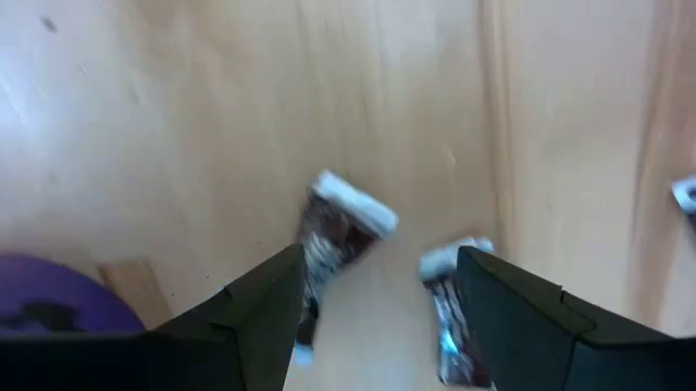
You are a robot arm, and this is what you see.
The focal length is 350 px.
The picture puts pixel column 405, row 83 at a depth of 12.2 centimetres.
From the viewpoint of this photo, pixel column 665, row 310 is 15.8 centimetres away.
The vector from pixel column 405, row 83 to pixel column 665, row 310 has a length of 15.7 centimetres.
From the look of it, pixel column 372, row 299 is 15.2 centimetres from the camera.
